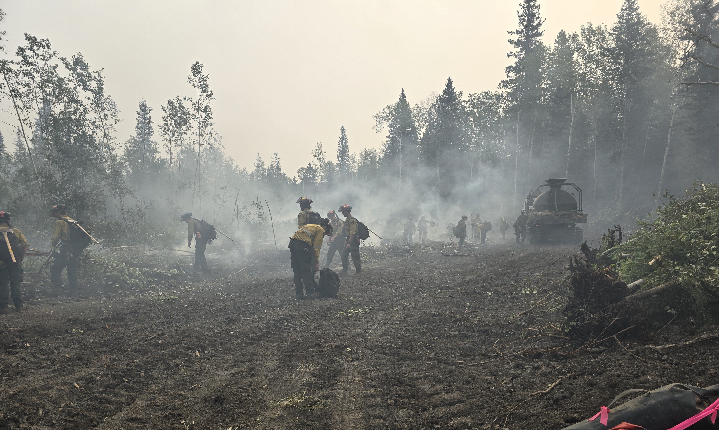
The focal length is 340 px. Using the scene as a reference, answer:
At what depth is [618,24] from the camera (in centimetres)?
2633

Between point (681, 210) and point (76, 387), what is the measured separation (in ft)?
28.1

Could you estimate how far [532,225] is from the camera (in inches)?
650

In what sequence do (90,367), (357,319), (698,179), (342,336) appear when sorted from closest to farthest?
(90,367), (342,336), (357,319), (698,179)

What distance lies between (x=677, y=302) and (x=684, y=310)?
15cm

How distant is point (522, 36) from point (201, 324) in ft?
129

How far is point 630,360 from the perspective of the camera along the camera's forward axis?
3188mm

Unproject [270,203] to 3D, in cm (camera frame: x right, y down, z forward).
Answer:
(-1234, -154, 4697)

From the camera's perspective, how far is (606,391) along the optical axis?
275cm

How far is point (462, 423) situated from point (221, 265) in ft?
42.1

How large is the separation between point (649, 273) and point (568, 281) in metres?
1.91

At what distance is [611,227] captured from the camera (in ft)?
80.0

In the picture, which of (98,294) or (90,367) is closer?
(90,367)

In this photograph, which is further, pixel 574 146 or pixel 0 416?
pixel 574 146

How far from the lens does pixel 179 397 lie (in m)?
3.37

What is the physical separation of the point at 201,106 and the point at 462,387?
97.6ft

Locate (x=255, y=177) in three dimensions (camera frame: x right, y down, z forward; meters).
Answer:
(-22.59, -8.07, 73.69)

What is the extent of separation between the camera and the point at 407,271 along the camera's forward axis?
465 inches

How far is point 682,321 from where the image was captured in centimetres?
358

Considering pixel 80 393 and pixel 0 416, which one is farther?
pixel 80 393

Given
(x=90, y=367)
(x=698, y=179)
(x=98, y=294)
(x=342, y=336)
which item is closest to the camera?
(x=90, y=367)

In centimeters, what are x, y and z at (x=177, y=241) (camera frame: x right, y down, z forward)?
(-1043, 154, 1945)

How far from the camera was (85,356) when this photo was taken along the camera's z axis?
4.37 metres
